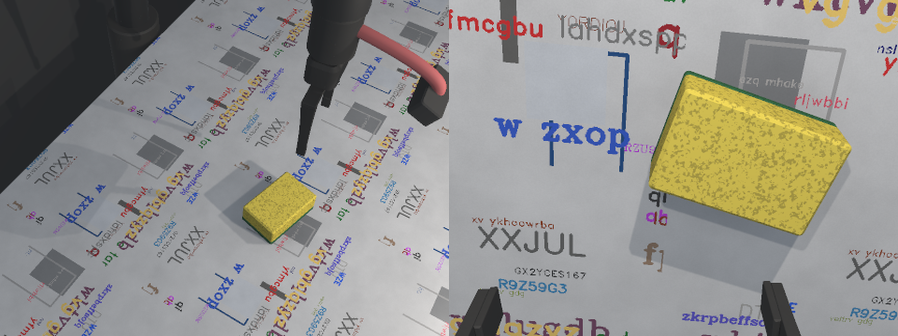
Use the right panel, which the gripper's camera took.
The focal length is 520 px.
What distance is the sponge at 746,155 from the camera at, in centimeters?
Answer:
Somewhere near 25.3 cm.
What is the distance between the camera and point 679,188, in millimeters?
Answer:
Estimated at 261 mm.
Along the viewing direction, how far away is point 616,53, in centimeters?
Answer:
Close to 26.4 cm.
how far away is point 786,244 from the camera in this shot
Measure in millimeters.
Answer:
About 315 mm.
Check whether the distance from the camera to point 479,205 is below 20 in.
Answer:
yes
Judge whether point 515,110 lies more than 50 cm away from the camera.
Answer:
no
